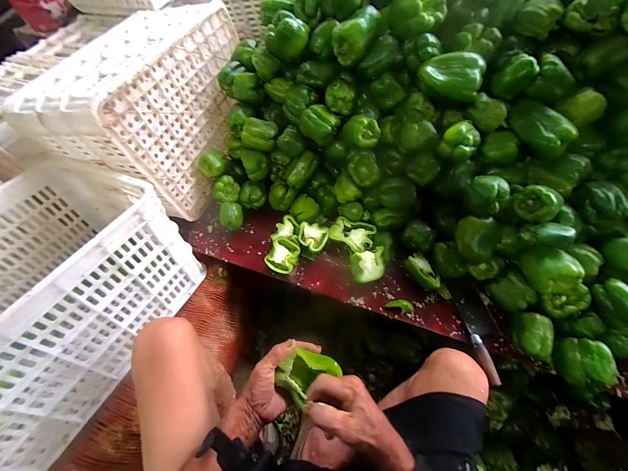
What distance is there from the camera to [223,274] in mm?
713

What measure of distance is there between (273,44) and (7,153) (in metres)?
0.662

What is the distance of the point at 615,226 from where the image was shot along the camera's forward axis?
55.3 cm

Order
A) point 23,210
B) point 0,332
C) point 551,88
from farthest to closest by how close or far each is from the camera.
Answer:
point 23,210 → point 551,88 → point 0,332

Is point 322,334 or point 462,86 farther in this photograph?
point 322,334

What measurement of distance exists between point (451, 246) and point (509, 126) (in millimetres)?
283

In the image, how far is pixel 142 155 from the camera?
56.4cm

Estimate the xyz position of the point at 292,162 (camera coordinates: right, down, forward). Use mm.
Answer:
(-54, -186, 695)

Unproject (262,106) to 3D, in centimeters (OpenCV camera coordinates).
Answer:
(-13.9, -35.0, 74.5)

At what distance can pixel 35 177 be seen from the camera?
64.4 centimetres

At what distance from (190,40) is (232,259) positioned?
529mm

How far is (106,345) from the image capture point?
1.684 ft

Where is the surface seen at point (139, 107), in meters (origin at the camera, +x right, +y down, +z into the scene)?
(-0.349, -0.257, 0.548)

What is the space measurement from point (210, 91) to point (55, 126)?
339 mm

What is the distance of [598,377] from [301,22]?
0.892 m

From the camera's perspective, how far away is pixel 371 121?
58.6cm

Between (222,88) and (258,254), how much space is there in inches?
18.04

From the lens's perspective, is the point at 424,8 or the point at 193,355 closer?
the point at 193,355

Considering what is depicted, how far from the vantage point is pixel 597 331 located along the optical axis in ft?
1.693

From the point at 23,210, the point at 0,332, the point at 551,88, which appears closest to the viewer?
the point at 0,332

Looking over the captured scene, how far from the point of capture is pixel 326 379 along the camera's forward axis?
378mm

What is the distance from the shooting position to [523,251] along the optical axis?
55.8 centimetres

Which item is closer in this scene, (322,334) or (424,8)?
(424,8)
